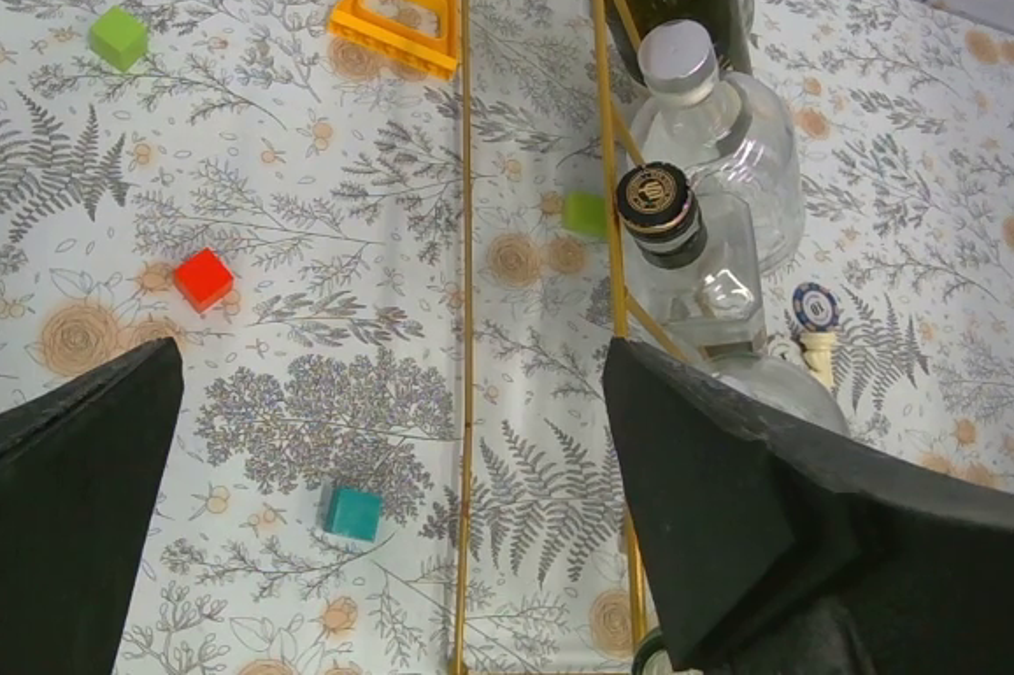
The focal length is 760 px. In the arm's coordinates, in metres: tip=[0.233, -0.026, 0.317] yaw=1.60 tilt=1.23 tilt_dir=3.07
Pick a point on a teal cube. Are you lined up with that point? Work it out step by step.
Teal cube: at (355, 509)
Where the gripper would land, going straight down: (251, 469)
Offset right in the image ≈ 0.056 m
Offset up in the image ≈ -0.022 m
Image right, in the arm's axes = (cos(yaw), sin(yaw)) = (cos(1.60), sin(1.60)) = (-0.029, 1.000)
Image up, in the arm's axes = (-sin(yaw), cos(yaw)) = (-1.000, -0.029)
Move = offset right · image right + offset up · image up = 0.056 · (-0.029, 1.000) + (-0.022) · (-1.000, -0.029) = (0.020, 0.057) m
New position = tip + move = (0.233, -0.026) + (0.020, 0.057) = (0.253, 0.031) m
Distance to move = √(0.020² + 0.057²) = 0.060 m
Lined up (within 0.02 m)? 0.060 ≥ 0.02, so no
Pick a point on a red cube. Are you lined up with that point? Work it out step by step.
Red cube: at (206, 281)
Where the gripper would land, going straight down: (251, 469)
Offset right in the image ≈ -0.035 m
Offset up in the image ≈ 0.102 m
Image right, in the arm's axes = (cos(yaw), sin(yaw)) = (cos(1.60), sin(1.60)) = (-0.029, 1.000)
Image up, in the arm's axes = (-sin(yaw), cos(yaw)) = (-1.000, -0.029)
Move = offset right · image right + offset up · image up = -0.035 · (-0.029, 1.000) + 0.102 · (-1.000, -0.029) = (-0.101, -0.038) m
New position = tip + move = (0.233, -0.026) + (-0.101, -0.038) = (0.132, -0.064) m
Distance to move = √((-0.101)² + (-0.038)²) = 0.108 m
Lined up (within 0.02 m)? 0.108 ≥ 0.02, so no
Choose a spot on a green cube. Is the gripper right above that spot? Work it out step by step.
Green cube: at (118, 34)
Where the gripper would land, going straight down: (251, 469)
Offset right in the image ≈ -0.101 m
Offset up in the image ≈ 0.259 m
Image right, in the arm's axes = (cos(yaw), sin(yaw)) = (cos(1.60), sin(1.60)) = (-0.029, 1.000)
Image up, in the arm's axes = (-sin(yaw), cos(yaw)) = (-1.000, -0.029)
Move = offset right · image right + offset up · image up = -0.101 · (-0.029, 1.000) + 0.259 · (-1.000, -0.029) = (-0.256, -0.109) m
New position = tip + move = (0.233, -0.026) + (-0.256, -0.109) = (-0.023, -0.135) m
Distance to move = √((-0.256)² + (-0.109)²) = 0.278 m
Lined up (within 0.02 m)? 0.278 ≥ 0.02, so no
